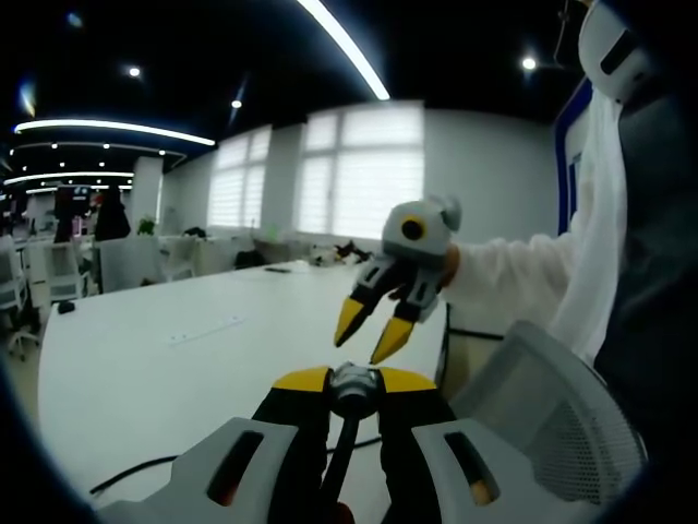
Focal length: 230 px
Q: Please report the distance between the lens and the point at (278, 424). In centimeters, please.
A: 6.1cm
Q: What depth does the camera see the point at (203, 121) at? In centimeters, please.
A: 297.3cm
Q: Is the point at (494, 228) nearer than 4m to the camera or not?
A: yes
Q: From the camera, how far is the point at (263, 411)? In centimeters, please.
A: 6.7cm
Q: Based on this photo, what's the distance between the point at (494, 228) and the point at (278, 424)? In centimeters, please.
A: 256.3cm
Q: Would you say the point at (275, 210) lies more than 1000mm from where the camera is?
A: yes
